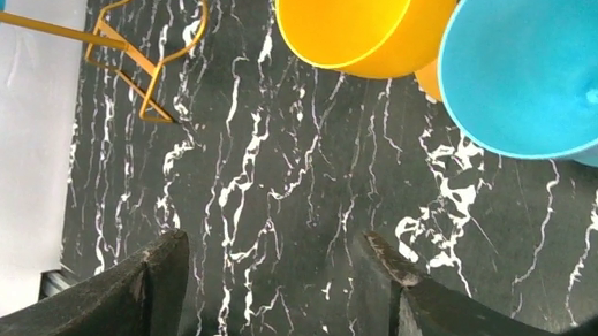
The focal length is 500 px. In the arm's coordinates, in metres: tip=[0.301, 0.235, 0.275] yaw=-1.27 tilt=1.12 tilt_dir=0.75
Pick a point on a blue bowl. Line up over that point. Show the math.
Blue bowl: at (559, 52)
Going straight down, the gripper lands at: (528, 227)
Error right in the picture ≈ 0.043 m
Error up in the picture ≈ 0.092 m
Picture right, in the arm's axes = (cos(yaw), sin(yaw)) = (cos(-1.27), sin(-1.27)) = (0.296, -0.955)
Picture up, in the arm's axes = (-sin(yaw), cos(yaw)) = (0.955, 0.296)
Move = error right × picture right + error up × picture up = 0.043 × (0.296, -0.955) + 0.092 × (0.955, 0.296) = (0.101, -0.014) m
Target = tip + move = (0.301, 0.235) + (0.101, -0.014) = (0.402, 0.221) m
Distance to move = √(0.101² + (-0.014)²) = 0.102 m
Lined up before the move (within 0.02 m)? 0.102 ≥ 0.02, so no
